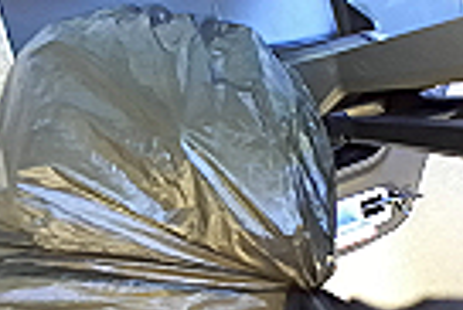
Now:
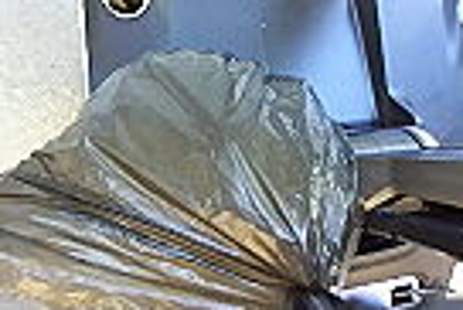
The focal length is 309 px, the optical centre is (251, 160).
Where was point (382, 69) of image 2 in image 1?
out of view
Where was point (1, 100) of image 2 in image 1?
out of view
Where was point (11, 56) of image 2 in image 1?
out of view
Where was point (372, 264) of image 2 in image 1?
[341, 179]
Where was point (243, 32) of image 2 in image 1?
out of view
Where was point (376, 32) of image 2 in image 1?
out of view
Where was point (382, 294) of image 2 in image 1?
[354, 207]
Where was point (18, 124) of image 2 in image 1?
out of view
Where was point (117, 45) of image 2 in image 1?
out of view
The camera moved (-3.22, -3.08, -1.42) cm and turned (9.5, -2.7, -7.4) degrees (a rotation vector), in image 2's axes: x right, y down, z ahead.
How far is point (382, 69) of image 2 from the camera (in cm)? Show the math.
Match in image 1: out of view, so can't triangulate
Depth by eye ~ 48.7 cm
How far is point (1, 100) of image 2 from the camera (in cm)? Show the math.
Match in image 1: out of view, so can't triangulate
Depth by eye ~ 60.6 cm
